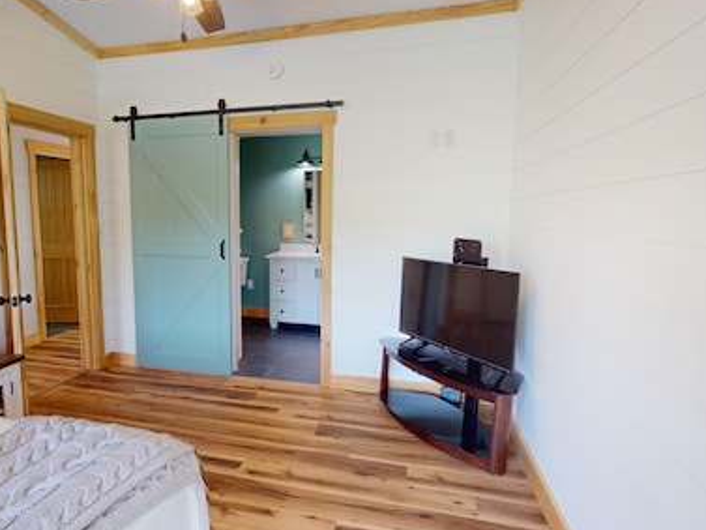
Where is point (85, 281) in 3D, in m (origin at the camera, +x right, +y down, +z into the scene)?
(-2.44, 0.15, 3.57)

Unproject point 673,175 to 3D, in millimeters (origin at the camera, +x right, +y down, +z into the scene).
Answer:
(846, -248, 1338)

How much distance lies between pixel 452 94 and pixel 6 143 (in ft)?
9.81

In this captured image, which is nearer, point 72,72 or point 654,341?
point 654,341

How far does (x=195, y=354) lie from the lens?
3775mm

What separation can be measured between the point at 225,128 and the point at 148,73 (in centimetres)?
90

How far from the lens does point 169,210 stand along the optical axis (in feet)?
11.9

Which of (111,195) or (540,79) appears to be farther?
(111,195)

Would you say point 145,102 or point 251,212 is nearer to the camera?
point 145,102

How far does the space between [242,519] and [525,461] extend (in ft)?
5.27

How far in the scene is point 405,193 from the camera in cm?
344

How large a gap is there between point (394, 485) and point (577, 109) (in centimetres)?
202

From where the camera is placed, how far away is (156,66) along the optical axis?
3523 millimetres

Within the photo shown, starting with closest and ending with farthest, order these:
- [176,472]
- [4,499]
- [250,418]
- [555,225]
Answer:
[4,499]
[176,472]
[555,225]
[250,418]

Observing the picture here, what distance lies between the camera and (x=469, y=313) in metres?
2.78

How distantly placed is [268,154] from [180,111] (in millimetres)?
1958

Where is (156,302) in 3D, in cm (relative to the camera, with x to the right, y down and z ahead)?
(-185, 34, 377)

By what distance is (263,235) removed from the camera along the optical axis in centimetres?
562

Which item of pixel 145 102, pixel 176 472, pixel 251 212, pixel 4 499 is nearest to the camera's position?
pixel 4 499

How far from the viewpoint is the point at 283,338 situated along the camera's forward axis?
4961mm

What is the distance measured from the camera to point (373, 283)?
3551 mm

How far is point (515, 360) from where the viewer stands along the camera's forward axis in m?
2.94

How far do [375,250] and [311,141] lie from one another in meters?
2.44
